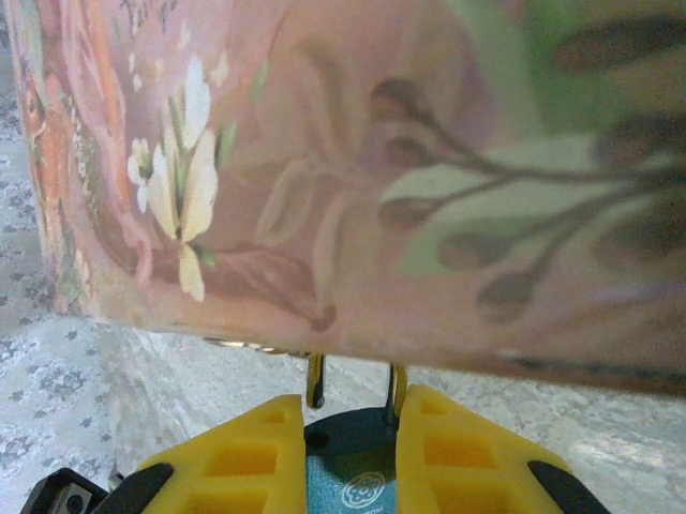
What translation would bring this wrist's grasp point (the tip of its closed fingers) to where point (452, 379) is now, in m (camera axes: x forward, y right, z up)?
(0.039, 0.033, -0.003)

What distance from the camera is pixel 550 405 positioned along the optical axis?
4.35 inches

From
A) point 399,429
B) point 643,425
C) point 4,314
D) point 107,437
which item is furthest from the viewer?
point 107,437

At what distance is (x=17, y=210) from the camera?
0.523 meters

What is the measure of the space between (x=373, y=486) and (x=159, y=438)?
1.162ft

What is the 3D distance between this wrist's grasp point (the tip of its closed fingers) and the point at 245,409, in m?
0.163

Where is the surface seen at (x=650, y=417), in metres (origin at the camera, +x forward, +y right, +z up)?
(0.094, 0.070, -0.036)

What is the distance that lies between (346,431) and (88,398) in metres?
0.595

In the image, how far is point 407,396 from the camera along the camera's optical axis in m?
0.086

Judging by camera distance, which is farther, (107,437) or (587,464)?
(107,437)

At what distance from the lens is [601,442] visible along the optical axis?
102 millimetres

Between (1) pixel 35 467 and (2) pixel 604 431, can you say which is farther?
(1) pixel 35 467

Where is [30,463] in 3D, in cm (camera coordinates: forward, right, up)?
(49.8, -37.7, -24.7)

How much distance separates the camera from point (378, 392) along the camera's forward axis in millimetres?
158

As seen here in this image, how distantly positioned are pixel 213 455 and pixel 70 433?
0.596 m

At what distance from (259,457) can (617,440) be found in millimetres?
86

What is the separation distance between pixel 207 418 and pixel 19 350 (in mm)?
380

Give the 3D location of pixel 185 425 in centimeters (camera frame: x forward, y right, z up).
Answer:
(31.1, -11.8, -12.6)

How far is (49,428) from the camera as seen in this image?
515 mm

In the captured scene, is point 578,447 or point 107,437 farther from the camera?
point 107,437

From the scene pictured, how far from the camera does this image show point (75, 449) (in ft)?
1.738

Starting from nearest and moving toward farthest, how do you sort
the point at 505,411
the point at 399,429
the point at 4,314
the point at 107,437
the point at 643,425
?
the point at 399,429 < the point at 643,425 < the point at 505,411 < the point at 4,314 < the point at 107,437

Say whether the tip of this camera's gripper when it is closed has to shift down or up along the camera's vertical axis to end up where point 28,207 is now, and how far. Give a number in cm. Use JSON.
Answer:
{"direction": "up", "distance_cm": 10.0}

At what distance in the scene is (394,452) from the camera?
7.4 centimetres

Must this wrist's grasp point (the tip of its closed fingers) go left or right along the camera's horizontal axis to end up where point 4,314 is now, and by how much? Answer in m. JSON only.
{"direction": "left", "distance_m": 0.412}

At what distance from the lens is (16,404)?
497 millimetres
